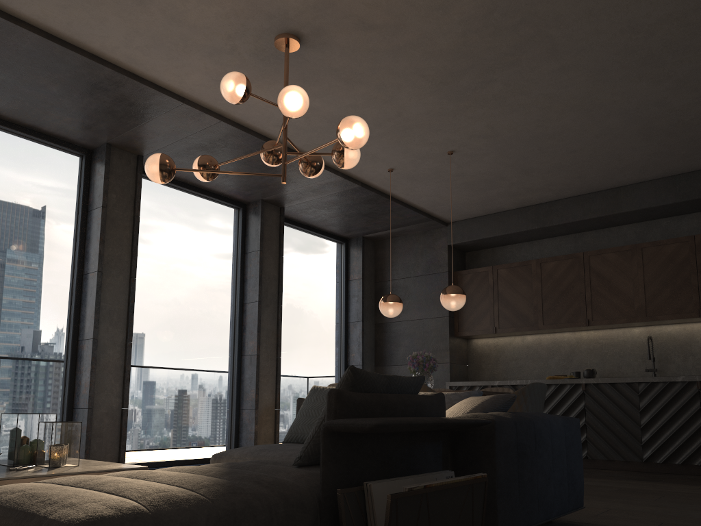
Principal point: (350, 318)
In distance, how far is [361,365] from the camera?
26.9 ft

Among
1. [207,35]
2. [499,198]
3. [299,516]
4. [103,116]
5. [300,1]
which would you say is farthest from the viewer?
[499,198]

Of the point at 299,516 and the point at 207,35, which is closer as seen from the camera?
the point at 299,516

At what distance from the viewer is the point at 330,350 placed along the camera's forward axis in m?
8.19

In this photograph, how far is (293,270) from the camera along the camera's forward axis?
7750 millimetres

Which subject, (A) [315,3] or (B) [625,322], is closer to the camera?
(A) [315,3]

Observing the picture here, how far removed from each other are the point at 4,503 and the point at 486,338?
269 inches

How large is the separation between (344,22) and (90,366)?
347cm

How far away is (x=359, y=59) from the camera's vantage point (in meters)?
4.27

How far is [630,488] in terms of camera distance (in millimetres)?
4814

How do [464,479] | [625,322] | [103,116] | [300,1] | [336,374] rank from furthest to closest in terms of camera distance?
[336,374] → [625,322] → [103,116] → [300,1] → [464,479]

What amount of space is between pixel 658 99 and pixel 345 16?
2672 mm

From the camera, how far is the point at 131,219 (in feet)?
18.7

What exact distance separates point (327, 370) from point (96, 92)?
14.8 ft

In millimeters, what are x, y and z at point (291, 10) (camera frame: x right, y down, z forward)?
(-368, -1910, 3753)

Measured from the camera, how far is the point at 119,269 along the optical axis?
5.55m

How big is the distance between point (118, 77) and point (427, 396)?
3421 mm

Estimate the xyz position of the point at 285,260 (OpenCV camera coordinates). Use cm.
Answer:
(-83, -73, 765)

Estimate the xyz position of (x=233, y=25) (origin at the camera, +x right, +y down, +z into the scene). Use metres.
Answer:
(-0.76, -1.89, 3.90)

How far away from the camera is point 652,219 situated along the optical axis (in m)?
6.85

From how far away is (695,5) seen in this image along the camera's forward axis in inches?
145

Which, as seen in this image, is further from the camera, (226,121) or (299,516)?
(226,121)

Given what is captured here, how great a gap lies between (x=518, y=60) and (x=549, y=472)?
289 centimetres
